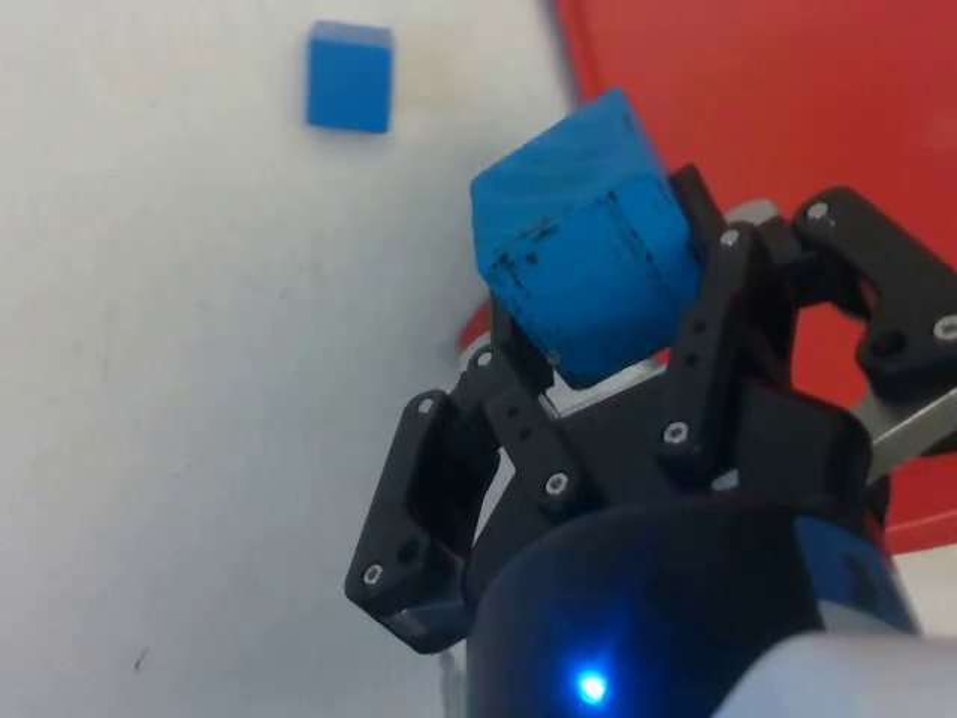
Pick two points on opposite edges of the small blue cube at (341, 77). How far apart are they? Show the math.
Actual size ≈ 2.8 cm
Edge pixels: (307, 76), (392, 79)
Size in pixels = √((392 - 307)² + (79 - 76)²) = 85 px
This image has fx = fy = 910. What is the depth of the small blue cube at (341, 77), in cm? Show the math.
Depth = focal length × actual size / size in pixels = 910 × 2.8 / 85 = 30.0 cm
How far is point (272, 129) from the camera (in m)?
0.34
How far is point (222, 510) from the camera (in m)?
0.43
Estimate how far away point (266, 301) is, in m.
0.37
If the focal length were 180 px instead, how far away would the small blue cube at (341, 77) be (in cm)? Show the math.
Depth = focal length × actual size / size in pixels = 180 × 2.8 / 85 = 5.9 cm
